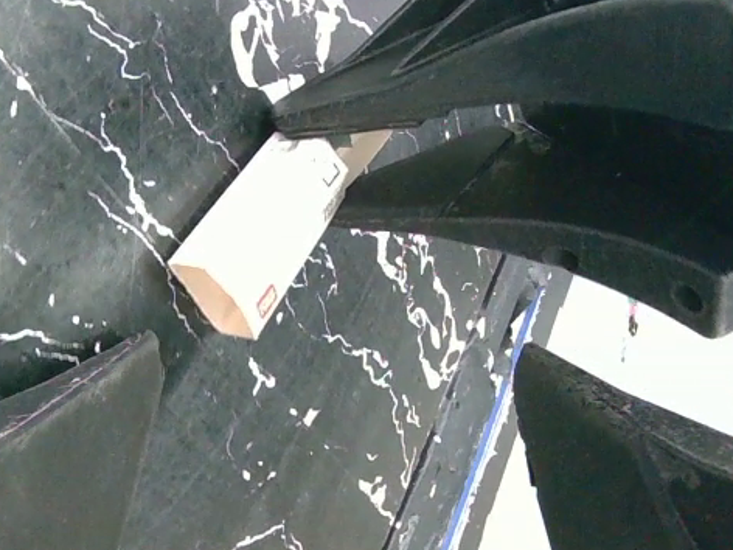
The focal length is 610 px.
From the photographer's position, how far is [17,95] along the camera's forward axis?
0.118 m

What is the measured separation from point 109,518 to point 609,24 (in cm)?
13.4

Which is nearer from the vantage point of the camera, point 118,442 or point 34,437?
point 34,437

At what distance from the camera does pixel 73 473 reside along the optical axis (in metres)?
0.100

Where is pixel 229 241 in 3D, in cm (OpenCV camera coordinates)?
(-3.5, -0.9, 15.5)

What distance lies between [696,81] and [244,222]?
10.4cm

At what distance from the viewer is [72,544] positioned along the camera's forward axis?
0.329 feet

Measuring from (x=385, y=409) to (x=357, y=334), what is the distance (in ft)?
0.148

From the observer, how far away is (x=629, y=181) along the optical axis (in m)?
0.156

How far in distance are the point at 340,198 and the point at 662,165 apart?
8.6 cm

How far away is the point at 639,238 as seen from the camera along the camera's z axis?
0.141 m

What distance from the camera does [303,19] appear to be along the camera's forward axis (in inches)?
7.46

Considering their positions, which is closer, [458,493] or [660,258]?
[660,258]

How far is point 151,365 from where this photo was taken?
0.141m

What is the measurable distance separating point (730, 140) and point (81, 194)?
13.8 centimetres

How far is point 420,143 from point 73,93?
16.2 centimetres

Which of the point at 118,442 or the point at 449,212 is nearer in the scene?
the point at 118,442

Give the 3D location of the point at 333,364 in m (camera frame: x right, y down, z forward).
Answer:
(-0.012, 0.033, 0.225)

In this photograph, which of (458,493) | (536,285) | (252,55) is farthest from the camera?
(536,285)

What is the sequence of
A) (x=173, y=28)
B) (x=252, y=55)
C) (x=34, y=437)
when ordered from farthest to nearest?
1. (x=252, y=55)
2. (x=173, y=28)
3. (x=34, y=437)

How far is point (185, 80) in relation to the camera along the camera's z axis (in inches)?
6.03

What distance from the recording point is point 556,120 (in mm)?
179

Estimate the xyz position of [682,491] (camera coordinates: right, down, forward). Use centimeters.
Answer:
(3.9, 2.7, 7.7)
